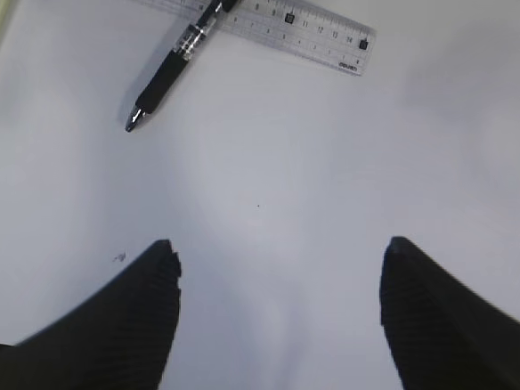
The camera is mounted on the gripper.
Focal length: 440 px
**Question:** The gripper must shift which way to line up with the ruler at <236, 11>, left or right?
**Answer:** The ruler at <236, 11>? left.

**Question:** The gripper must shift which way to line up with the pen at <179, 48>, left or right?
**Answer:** The pen at <179, 48>? left.

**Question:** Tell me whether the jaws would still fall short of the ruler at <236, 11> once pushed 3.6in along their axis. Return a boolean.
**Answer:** true

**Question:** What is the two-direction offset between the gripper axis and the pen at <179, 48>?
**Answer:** Move the gripper 5.3cm left and 2.8cm up.

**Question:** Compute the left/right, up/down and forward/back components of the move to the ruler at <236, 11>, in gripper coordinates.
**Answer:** You'd move 2.1cm left, 4.6cm up and 16.8cm forward.

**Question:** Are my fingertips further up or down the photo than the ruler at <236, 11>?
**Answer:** In the photo, the fingertips appear further down.

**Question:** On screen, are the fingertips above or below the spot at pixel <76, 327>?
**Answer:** The fingertips appear above the spot at pixel <76, 327> in the camera image.

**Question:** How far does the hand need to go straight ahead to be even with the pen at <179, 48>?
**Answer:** That'd be 15.4cm.

